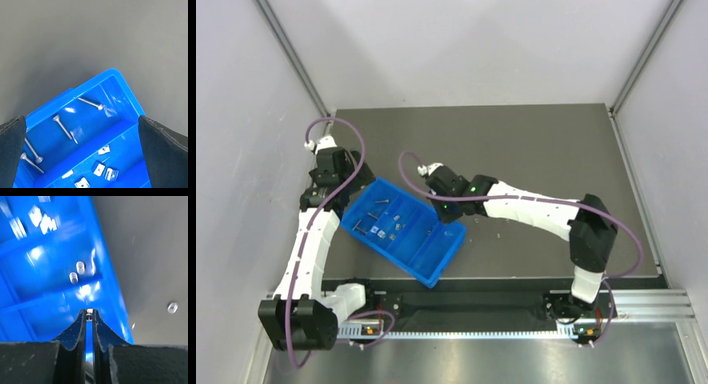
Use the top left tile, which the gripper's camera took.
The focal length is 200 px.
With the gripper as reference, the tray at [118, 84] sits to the right.
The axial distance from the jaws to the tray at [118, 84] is 10 cm.
